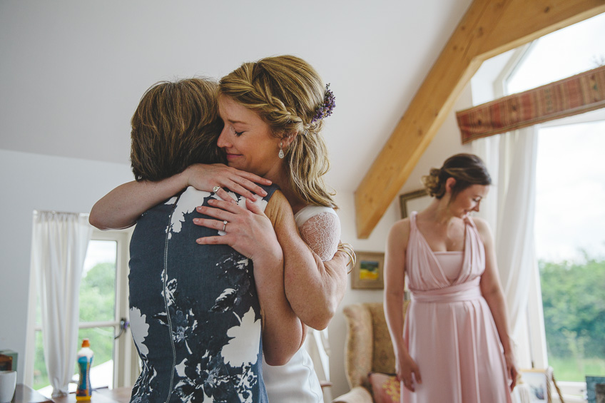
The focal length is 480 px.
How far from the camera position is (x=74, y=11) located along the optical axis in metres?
2.55

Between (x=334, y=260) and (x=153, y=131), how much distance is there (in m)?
0.46

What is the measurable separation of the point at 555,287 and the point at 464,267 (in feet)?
6.13

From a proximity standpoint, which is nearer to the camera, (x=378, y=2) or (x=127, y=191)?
(x=127, y=191)

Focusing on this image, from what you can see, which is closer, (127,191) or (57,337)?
(127,191)

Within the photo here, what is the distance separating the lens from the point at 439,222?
8.21ft

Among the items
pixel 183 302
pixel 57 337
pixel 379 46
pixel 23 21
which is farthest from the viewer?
pixel 379 46

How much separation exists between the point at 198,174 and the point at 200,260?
0.20 m

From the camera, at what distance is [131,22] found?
2.72m

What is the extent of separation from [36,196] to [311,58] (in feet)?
6.79

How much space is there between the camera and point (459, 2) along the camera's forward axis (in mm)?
3648

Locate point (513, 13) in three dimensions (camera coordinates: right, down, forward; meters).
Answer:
(1.52, -1.36, 3.47)

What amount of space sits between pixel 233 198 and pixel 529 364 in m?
3.75

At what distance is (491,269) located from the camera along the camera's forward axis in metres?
2.47

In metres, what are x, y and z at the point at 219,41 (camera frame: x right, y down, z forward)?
(-0.53, -1.02, 3.06)

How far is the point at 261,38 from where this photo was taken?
3184mm

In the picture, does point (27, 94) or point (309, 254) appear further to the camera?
point (27, 94)

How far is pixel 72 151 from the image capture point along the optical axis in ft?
10.6

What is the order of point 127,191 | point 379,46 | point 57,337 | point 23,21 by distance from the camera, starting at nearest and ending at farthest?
point 127,191
point 23,21
point 57,337
point 379,46

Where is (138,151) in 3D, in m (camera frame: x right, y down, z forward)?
(-0.33, -0.10, 0.98)

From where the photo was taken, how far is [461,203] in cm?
244

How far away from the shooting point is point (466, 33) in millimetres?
3754

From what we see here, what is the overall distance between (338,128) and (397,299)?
78.1 inches
